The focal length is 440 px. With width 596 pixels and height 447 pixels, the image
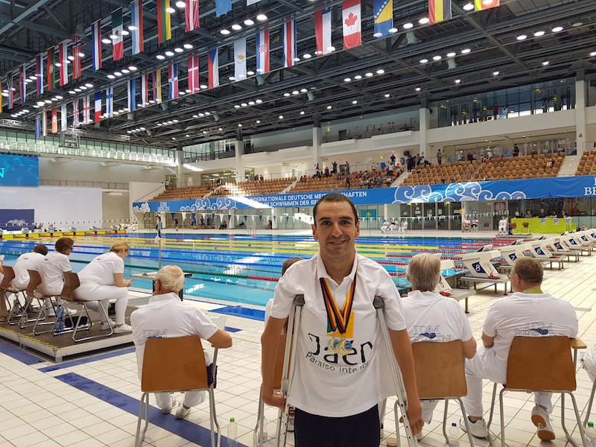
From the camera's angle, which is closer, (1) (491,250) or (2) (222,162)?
(1) (491,250)

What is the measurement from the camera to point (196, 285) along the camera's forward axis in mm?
11062

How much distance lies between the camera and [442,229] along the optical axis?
2394cm

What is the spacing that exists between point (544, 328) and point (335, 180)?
26704 millimetres

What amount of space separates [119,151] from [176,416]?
40.9 meters

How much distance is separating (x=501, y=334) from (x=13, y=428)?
3633 millimetres

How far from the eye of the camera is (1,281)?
21.5ft

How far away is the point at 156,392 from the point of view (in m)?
2.81

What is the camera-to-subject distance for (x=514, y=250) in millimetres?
10195

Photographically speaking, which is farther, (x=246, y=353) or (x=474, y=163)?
(x=474, y=163)

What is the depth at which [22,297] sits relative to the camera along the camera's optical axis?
879cm

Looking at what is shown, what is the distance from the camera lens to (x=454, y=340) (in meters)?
2.59

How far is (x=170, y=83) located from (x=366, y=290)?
653 inches

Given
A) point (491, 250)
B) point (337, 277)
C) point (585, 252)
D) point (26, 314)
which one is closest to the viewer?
point (337, 277)

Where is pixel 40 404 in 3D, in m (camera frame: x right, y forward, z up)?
(-2.24, 3.83, -1.57)

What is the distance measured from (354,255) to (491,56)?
24.4 meters

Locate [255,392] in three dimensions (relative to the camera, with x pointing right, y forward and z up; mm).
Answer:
(-395, 4055, -1556)

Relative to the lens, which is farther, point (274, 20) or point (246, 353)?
point (274, 20)

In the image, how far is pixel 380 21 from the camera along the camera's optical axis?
35.2 ft

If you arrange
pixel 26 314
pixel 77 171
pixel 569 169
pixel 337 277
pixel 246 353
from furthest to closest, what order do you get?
pixel 77 171 → pixel 569 169 → pixel 26 314 → pixel 246 353 → pixel 337 277

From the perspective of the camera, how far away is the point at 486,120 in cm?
2641

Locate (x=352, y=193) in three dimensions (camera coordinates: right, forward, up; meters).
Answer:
(3.21, 25.73, 1.77)

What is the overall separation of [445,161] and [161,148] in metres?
27.9
